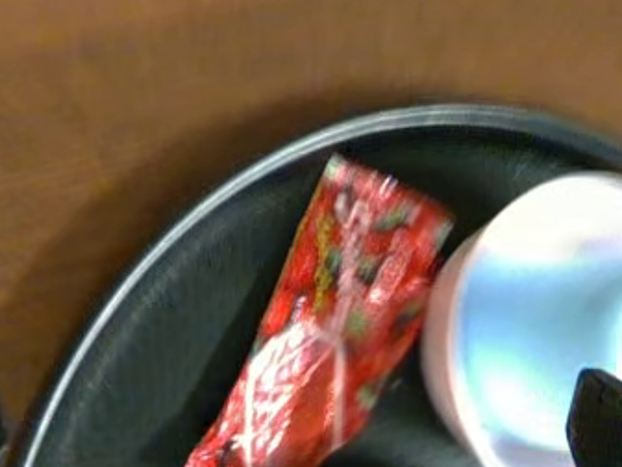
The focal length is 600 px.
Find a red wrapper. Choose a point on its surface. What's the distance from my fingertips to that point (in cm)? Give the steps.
Where the fingertips would meet: pixel (286, 405), depth ≈ 9.5 cm
Red wrapper: pixel (341, 321), depth ≈ 22.5 cm
Forward = object depth - fingertip depth = 22.5 - 9.5 = 13.0 cm
Right of the fingertips ≈ 1.9 cm
Down from the fingertips ≈ 1.4 cm
Total distance = sqrt(forward^2 + right^2 + down^2) = sqrt(13.0^2 + 1.9^2 + 1.4^2) = 13.2 cm
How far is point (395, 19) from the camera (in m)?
0.27
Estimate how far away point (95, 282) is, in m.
0.22
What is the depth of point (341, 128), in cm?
23.1
